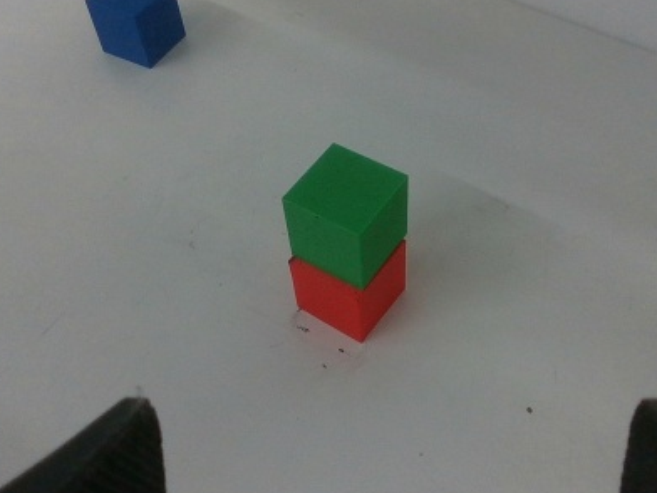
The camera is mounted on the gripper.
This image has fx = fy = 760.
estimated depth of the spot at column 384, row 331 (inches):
19
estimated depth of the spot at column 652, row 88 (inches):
23
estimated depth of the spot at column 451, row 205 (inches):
21
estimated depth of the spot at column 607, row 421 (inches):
17
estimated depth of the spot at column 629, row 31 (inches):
24
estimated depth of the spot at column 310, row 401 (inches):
18
